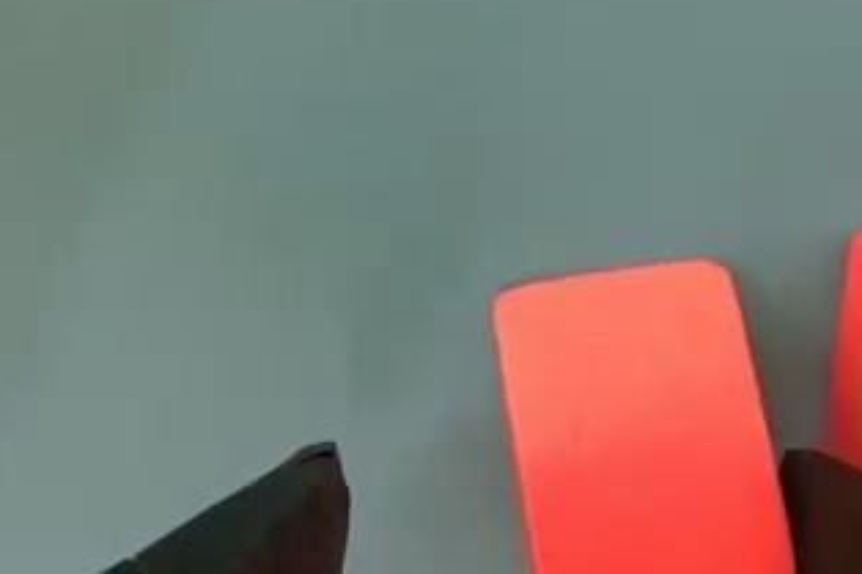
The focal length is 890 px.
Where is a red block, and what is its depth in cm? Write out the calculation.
Position in the image: (646, 460)
Edges: (518, 464), (764, 424)
Size in the image = √((764 - 518)² + (464 - 424)²) = 249 px
Actual size ≈ 2.8 cm
Distance from the camera = focal length · actual size / size in the image = 890 · 2.8 / 249 = 10.0 cm
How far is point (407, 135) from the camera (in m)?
0.103
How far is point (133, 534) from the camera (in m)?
0.127
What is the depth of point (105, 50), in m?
0.096
